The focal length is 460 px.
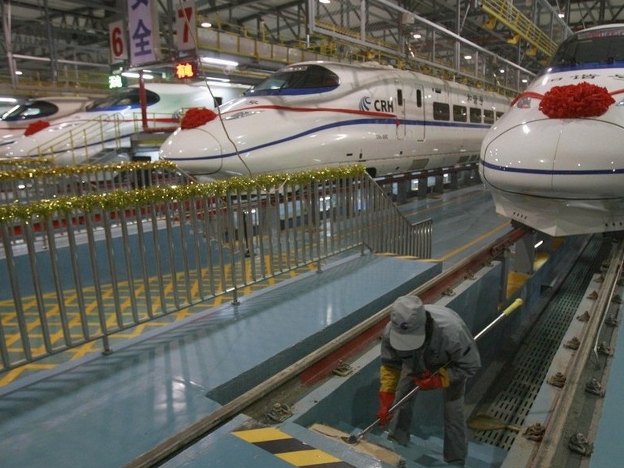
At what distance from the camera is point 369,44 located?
7.91 meters

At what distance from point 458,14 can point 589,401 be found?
1021 centimetres

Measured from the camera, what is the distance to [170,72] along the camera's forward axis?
9912mm

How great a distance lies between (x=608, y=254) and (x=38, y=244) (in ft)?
29.3

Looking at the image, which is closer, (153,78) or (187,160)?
(187,160)

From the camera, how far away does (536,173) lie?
15.0 ft

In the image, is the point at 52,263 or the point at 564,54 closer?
the point at 52,263

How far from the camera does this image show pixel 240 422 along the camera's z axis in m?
2.53

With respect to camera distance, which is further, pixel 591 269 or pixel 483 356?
pixel 591 269

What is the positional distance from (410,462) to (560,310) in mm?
5379

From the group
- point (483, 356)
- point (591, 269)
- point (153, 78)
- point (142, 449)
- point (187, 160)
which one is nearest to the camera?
point (142, 449)

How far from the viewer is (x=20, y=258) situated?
211 inches

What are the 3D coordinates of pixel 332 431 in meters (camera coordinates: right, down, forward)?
(0.12, 1.20, 2.79)

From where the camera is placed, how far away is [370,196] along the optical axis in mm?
5830

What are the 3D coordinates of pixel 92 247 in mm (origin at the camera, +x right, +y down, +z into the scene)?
(-1551, 98, 3300)

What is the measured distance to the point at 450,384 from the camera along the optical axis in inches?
130

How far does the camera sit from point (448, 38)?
10564mm

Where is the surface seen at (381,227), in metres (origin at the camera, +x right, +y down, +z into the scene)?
(0.93, -0.08, 6.19)

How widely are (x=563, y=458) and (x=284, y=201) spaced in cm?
331

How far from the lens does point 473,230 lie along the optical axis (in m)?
8.91

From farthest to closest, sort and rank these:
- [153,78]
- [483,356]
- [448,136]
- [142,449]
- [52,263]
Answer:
1. [153,78]
2. [448,136]
3. [483,356]
4. [52,263]
5. [142,449]

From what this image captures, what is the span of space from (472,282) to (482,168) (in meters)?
1.31

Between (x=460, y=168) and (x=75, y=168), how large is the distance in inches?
425
